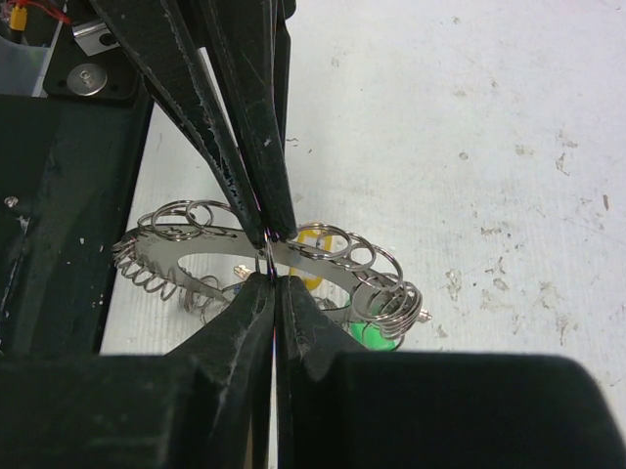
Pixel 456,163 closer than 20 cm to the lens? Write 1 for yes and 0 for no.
0
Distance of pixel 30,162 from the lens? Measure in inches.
11.4
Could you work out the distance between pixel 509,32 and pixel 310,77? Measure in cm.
18.4
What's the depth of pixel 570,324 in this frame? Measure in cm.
29.4
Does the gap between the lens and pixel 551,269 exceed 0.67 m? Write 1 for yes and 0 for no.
0
